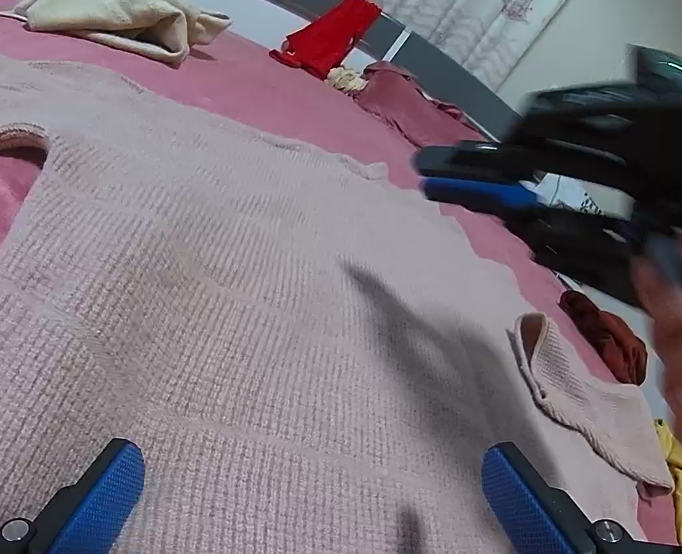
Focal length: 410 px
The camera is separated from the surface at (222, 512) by 9.3 centimetres.
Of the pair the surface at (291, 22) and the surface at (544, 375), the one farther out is the surface at (291, 22).
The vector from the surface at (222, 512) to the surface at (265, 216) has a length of 16.8 centimetres.
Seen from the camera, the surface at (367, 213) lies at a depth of 33.0 centimetres.
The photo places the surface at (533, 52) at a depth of 159.6 centimetres.
